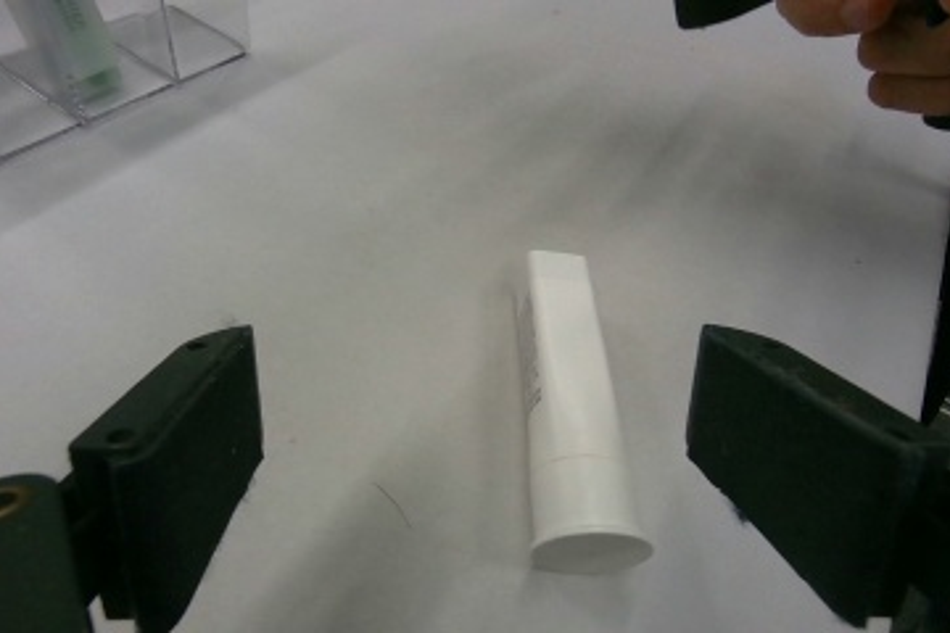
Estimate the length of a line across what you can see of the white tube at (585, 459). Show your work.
Physical size ≈ 8.8 cm
Edges: (574, 257), (592, 573)
Apparent size = √((592 − 574)² + (573 − 257)²) = 317 px
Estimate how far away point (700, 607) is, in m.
0.136
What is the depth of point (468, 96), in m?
0.264
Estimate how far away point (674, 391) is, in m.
0.175
